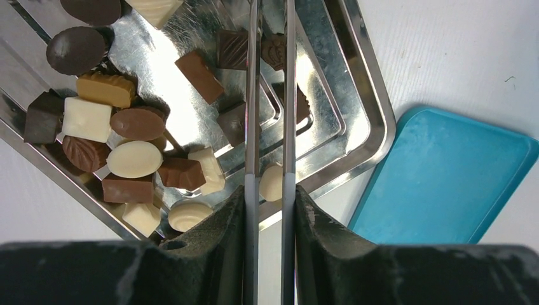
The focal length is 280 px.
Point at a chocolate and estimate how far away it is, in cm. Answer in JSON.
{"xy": [191, 65], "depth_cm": 18.1}
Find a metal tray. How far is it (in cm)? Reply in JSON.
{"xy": [347, 130], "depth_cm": 24.9}
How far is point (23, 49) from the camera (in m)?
0.17
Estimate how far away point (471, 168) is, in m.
0.30
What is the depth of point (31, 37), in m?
0.17
